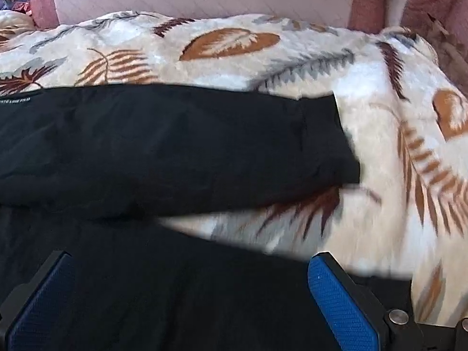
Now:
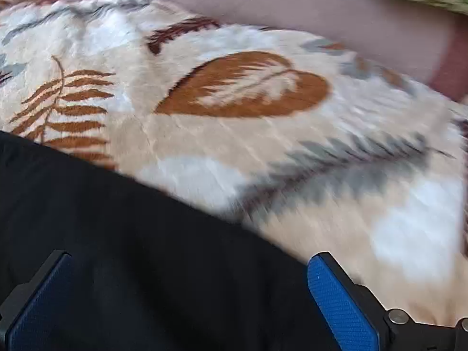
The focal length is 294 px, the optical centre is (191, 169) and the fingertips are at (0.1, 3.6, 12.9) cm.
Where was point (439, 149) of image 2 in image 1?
[361, 53]
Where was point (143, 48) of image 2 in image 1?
[153, 35]
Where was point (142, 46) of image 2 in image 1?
[152, 34]
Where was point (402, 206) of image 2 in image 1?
[343, 76]
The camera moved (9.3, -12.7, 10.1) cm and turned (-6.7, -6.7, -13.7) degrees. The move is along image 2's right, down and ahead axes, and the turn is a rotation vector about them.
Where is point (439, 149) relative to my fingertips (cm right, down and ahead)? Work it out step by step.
Same point in image 1: (361, 53)
Lens distortion: too large to triangulate
Estimated depth ≈ 21.6 cm
Right of the camera ≈ 24.9 cm
Down from the camera ≈ -2.0 cm
From the fingertips = (right, down, depth) - fingertips = (24.9, -2.0, 21.6) - (0.1, 3.6, 12.9) = (24.8, -5.6, 8.7) cm
Between the fingers? no
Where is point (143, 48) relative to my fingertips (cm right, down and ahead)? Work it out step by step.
Same point in image 1: (153, 35)
Lens distortion: noticeable, but triangulation still works here
Without the rotation = (153, 35) rotated by (6.7, 6.7, 13.7) degrees = (225, -10)
Parallax in x = 225 - 143 = 82 px
Pixels from centre = 225 - 191 = 34 px
Depth = (focal length * move right - pixels from centre * move ahead) / parallax = (294 * 9.3 - 34 * 10.1) / 82 = (2734.2 - 343.4) / 82 = 2390.8 / 82 = 29.2 cm
Right of the camera ≈ -5.1 cm
Down from the camera ≈ -12.8 cm
From the fingertips = (right, down, depth) - fingertips = (-5.1, -12.8, 29.2) - (0.1, 3.6, 12.9) = (-5.2, -16.4, 16.3) cm
Between the fingers? no
